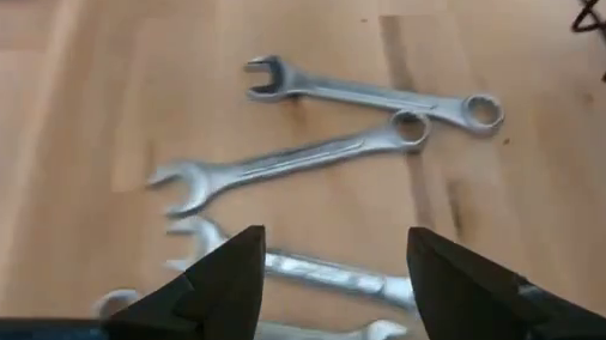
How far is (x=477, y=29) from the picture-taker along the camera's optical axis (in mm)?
216

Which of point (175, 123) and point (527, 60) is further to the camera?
point (527, 60)

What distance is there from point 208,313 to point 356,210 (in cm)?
11.8

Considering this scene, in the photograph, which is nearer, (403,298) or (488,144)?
(403,298)

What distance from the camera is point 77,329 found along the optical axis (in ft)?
0.113

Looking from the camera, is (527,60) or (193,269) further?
(527,60)

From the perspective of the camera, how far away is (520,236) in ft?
0.551

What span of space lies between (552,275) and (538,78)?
0.104m

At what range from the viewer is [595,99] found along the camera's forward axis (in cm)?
20.0

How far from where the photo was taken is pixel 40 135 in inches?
7.08

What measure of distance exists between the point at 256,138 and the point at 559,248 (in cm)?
14.2

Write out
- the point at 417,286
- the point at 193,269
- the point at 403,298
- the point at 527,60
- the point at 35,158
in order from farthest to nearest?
1. the point at 527,60
2. the point at 35,158
3. the point at 403,298
4. the point at 417,286
5. the point at 193,269

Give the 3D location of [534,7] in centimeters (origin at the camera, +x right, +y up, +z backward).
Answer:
(13.5, 9.4, -22.5)

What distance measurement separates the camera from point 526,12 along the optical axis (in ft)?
0.733

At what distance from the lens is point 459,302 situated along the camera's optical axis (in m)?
0.078

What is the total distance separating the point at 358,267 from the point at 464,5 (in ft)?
0.542

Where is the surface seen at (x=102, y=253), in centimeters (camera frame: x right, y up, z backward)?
(-8.3, -3.4, -15.9)

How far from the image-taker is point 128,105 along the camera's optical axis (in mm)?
188

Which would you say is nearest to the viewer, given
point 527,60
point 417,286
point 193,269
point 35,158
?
point 193,269

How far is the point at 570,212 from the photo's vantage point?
0.174 metres

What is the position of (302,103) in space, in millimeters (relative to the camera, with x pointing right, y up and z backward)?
(0, 33, -192)

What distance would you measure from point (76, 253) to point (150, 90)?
0.273 feet

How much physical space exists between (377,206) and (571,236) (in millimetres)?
86
